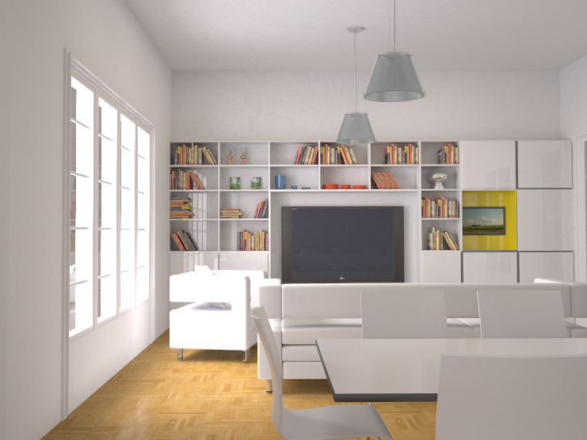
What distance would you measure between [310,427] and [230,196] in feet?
22.5

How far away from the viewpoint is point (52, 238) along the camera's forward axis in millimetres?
4514

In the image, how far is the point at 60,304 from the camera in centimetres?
468

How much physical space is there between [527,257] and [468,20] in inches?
136

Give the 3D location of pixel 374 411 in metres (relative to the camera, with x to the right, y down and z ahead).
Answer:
(0.35, 0.84, 3.10)

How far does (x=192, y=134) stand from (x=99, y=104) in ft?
12.5

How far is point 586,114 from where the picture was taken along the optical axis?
895cm

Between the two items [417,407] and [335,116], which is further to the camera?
[335,116]

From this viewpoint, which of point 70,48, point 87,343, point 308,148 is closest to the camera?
point 70,48

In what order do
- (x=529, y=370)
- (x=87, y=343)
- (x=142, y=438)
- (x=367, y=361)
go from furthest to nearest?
(x=87, y=343), (x=142, y=438), (x=367, y=361), (x=529, y=370)

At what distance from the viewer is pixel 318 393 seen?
5.51m

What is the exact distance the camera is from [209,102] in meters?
9.68

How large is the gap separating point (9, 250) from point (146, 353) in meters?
3.75

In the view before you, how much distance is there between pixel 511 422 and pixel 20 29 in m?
3.35

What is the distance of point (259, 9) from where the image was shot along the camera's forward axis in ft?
23.0

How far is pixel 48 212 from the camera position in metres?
4.43

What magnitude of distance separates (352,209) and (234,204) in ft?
5.24

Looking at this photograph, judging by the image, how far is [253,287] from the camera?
25.2 ft

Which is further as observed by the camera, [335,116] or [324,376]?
[335,116]

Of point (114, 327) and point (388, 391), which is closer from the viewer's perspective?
point (388, 391)

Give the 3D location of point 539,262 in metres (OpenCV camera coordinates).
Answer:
(3.25, 0.56, 9.35)

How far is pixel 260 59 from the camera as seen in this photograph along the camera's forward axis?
9.06 metres

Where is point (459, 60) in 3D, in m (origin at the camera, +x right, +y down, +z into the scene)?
(2.16, -2.09, 9.19)
